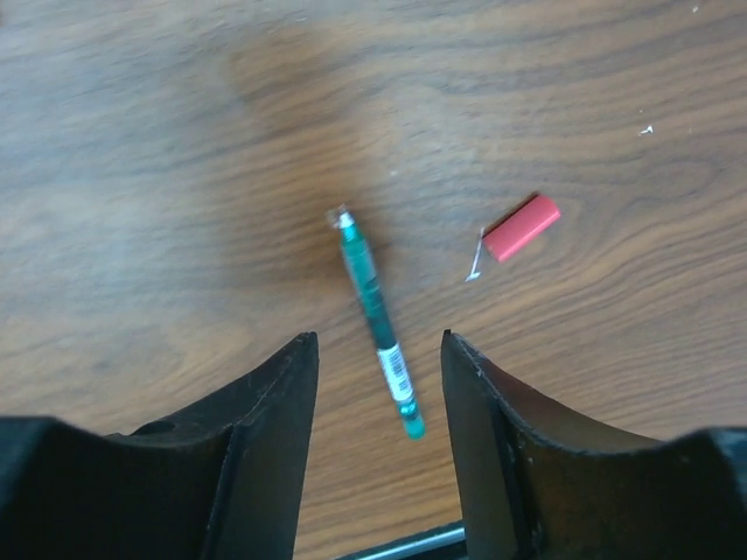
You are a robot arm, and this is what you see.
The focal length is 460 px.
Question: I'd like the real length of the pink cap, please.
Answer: close to 3.1 cm

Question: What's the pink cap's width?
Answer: About 1.2 cm across.

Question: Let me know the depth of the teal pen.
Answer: 17.3 cm or so.

